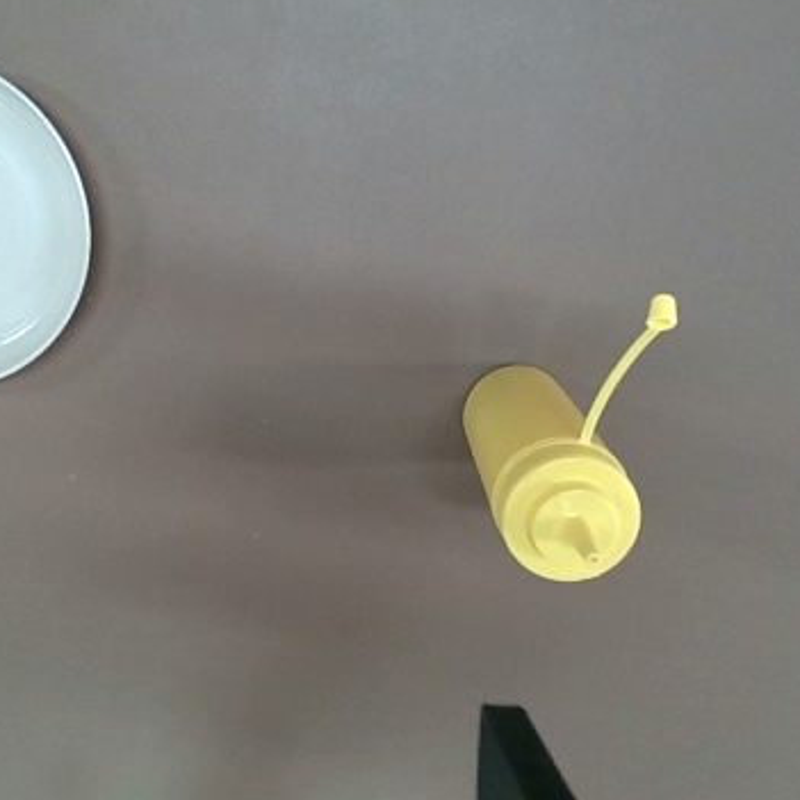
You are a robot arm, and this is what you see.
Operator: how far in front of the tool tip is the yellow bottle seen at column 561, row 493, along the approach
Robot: Estimated 225 mm.
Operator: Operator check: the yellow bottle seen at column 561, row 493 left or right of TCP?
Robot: Right!
